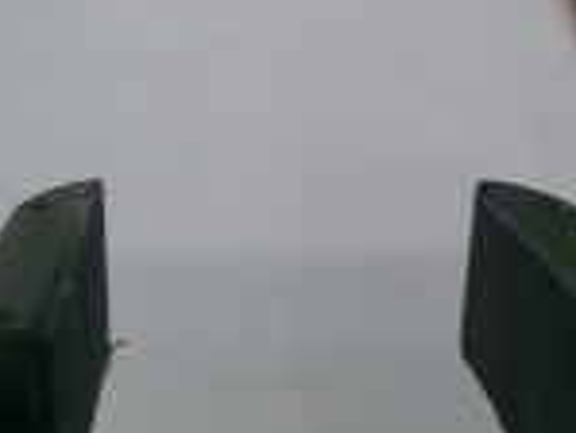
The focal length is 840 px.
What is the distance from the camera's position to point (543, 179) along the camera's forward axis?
17.2 cm

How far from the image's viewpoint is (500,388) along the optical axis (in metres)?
0.096

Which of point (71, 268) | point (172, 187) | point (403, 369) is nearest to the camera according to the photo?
point (71, 268)

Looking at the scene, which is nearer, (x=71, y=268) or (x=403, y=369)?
(x=71, y=268)

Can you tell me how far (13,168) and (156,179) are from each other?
0.034 m

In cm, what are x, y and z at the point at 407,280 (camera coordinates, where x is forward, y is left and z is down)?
(15.7, -2.2, 1.2)

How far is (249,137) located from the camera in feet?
0.608

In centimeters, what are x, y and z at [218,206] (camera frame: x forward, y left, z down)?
(17.3, 1.5, -0.2)

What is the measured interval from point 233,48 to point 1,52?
0.062m

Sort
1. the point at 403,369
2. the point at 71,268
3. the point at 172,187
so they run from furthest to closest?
the point at 172,187
the point at 403,369
the point at 71,268

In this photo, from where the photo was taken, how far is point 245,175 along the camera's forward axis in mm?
178

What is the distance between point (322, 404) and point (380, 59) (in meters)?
0.092

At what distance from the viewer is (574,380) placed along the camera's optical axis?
8.0 centimetres

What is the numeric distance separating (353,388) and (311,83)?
0.081 metres

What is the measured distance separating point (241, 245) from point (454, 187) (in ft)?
0.146

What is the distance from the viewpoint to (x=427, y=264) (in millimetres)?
159

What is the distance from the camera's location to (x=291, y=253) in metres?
0.163

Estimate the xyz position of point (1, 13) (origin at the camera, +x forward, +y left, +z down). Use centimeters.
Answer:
(22.6, 7.9, -5.6)

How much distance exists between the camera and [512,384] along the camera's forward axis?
0.305ft

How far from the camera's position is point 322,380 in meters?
0.143

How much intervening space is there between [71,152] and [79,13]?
0.181 ft

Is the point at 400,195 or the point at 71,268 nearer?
the point at 71,268

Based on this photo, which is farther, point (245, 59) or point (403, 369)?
point (245, 59)
